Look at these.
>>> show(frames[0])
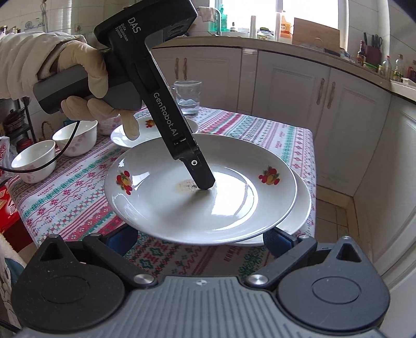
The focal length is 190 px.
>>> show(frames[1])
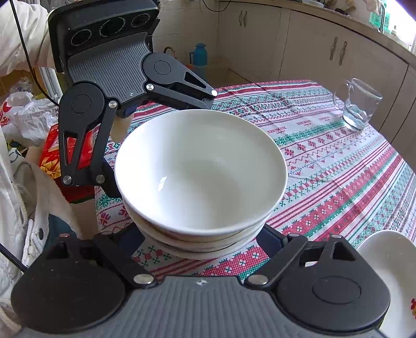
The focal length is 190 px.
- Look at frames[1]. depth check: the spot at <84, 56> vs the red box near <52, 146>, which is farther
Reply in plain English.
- The red box near <52, 146> is more distant.
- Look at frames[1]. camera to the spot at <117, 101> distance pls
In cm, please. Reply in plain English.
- Its depth is about 14.7 cm.
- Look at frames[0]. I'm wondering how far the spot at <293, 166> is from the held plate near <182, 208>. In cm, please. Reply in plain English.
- About 26.4 cm, straight-line.
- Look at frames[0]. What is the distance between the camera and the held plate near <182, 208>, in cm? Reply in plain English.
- Maybe 15.1 cm.
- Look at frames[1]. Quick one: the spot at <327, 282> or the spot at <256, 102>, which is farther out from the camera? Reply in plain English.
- The spot at <256, 102>, it's more distant.
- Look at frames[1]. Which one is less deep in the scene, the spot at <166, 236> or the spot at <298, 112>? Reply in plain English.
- The spot at <166, 236> sits closer.
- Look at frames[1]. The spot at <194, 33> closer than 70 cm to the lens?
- no
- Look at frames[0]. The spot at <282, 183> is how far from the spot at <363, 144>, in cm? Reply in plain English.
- roughly 101.4 cm
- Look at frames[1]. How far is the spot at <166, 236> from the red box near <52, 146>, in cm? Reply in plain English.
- ~62.3 cm
